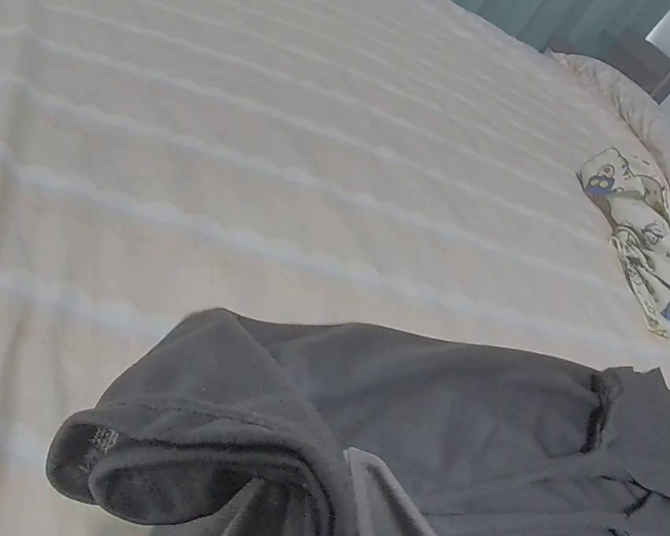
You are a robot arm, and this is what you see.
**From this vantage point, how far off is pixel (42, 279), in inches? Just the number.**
7.5

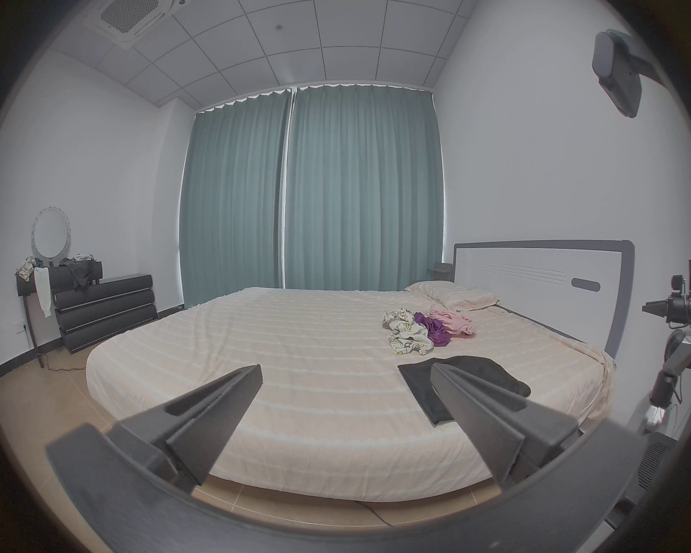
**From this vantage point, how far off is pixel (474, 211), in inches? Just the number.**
52.2

